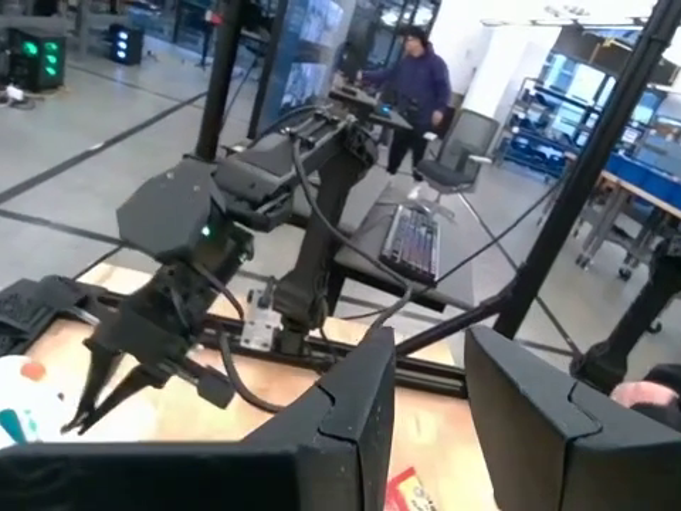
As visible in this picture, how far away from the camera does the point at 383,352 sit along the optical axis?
0.291 ft

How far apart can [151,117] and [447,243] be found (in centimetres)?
411.9

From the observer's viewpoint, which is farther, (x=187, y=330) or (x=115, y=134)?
(x=115, y=134)

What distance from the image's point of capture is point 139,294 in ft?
1.38

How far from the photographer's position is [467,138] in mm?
4053

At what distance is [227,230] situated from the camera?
41.5 centimetres

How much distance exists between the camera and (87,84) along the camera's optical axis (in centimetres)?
477.8

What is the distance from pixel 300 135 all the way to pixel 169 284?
224 millimetres

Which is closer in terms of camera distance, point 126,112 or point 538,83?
point 126,112

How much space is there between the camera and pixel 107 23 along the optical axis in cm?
538.2

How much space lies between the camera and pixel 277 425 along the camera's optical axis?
2.46 inches

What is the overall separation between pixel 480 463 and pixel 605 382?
316mm

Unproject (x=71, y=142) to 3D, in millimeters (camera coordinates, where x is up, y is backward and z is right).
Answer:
(823, -3537, -1949)

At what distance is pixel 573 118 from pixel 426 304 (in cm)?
496.9

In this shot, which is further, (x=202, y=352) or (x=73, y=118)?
(x=73, y=118)

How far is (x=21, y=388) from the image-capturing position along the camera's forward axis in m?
0.57

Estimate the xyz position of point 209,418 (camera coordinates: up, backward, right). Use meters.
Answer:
(-0.228, -0.661, -0.182)

